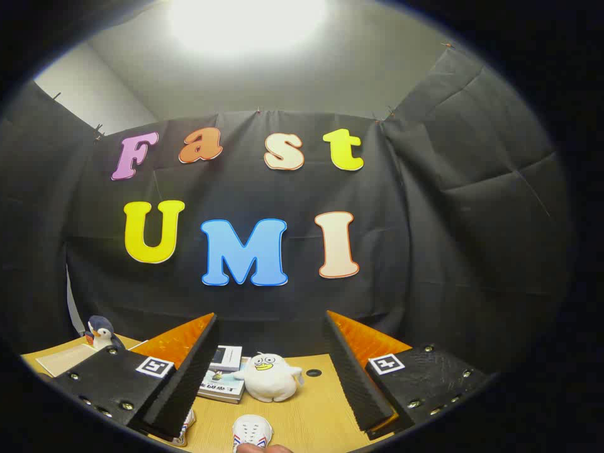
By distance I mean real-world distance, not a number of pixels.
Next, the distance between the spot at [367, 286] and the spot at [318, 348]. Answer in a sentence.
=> The segment joining the spot at [367, 286] and the spot at [318, 348] has a length of 38.9 cm.
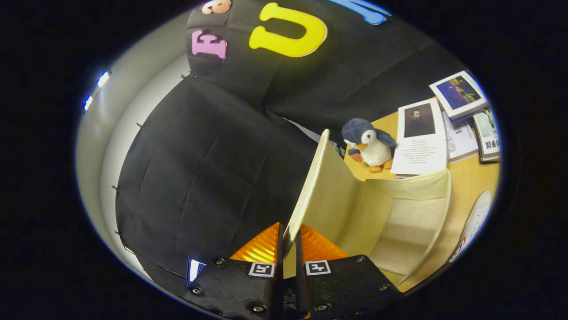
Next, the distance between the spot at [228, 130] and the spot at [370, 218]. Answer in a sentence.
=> The segment joining the spot at [228, 130] and the spot at [370, 218] has a length of 100.7 cm.
